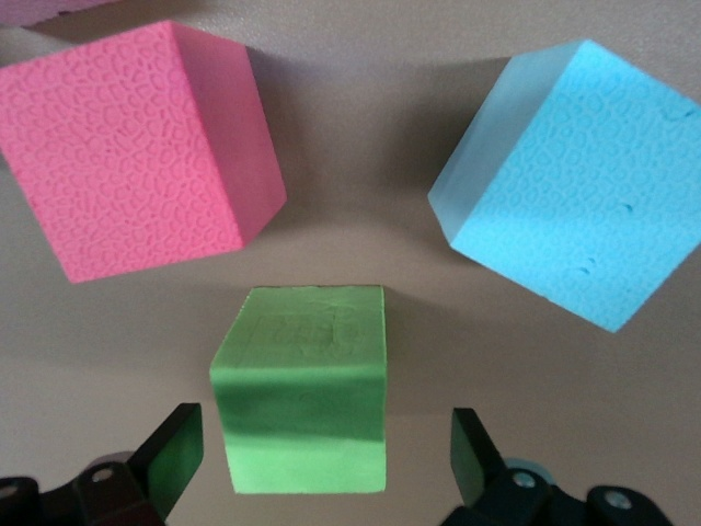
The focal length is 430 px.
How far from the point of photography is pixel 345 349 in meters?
0.146

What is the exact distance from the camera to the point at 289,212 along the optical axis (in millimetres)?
179

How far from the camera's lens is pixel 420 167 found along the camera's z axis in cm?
16.9

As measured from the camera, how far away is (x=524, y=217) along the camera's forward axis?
11.3 cm

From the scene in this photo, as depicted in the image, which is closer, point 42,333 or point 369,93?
point 369,93

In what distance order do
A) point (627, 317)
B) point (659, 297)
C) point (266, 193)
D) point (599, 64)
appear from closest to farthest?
point (599, 64), point (627, 317), point (266, 193), point (659, 297)

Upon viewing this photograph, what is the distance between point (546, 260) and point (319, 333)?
8.1 centimetres

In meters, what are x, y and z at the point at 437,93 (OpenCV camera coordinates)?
(0.031, -0.065, 0.158)

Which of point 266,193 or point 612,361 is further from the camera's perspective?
point 612,361

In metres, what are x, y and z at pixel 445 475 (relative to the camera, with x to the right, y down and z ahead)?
(0.050, 0.115, 0.233)

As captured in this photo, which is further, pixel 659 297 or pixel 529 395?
pixel 529 395

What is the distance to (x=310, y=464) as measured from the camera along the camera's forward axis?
0.151m

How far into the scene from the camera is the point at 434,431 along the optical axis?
0.726 ft

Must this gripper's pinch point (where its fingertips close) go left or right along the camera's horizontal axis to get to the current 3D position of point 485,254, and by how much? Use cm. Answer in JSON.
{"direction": "right", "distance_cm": 4.7}

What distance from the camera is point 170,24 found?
0.102 metres

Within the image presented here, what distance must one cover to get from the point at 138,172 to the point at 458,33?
117 millimetres

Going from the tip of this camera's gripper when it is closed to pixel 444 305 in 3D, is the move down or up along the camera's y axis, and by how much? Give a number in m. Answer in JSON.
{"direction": "up", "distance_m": 0.045}

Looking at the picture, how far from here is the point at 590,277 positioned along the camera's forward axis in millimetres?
119

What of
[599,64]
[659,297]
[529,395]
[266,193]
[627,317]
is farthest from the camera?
[529,395]

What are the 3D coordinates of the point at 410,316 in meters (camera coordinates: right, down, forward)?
(0.026, 0.022, 0.195)

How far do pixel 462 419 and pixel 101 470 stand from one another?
0.344 feet

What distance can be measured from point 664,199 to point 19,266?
10.03 inches

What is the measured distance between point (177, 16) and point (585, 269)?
0.531 ft

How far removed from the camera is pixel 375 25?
150 mm

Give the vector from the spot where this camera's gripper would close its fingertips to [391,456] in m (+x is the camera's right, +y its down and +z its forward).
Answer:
(0.031, 0.040, 0.066)

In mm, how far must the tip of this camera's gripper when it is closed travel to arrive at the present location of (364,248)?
75

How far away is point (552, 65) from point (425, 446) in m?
0.189
